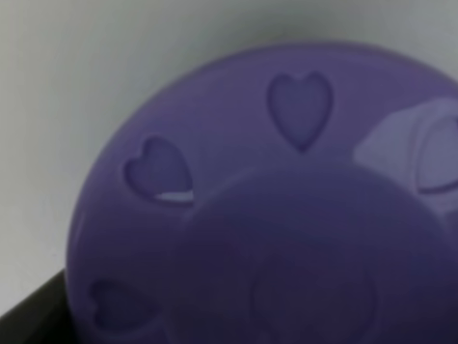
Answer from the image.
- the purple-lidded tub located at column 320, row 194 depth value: 3 inches
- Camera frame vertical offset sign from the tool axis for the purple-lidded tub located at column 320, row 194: Up
